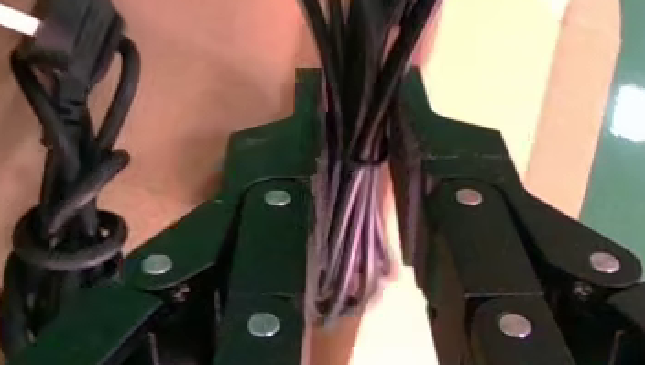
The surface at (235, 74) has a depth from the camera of 35.3 cm.
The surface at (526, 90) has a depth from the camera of 48.7 cm.
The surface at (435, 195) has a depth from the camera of 11.6 cm.
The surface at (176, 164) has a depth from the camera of 34.2 cm.
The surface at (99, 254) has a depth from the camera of 29.4 cm.
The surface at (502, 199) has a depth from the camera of 11.5 cm.
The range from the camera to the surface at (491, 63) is 46.2 cm.
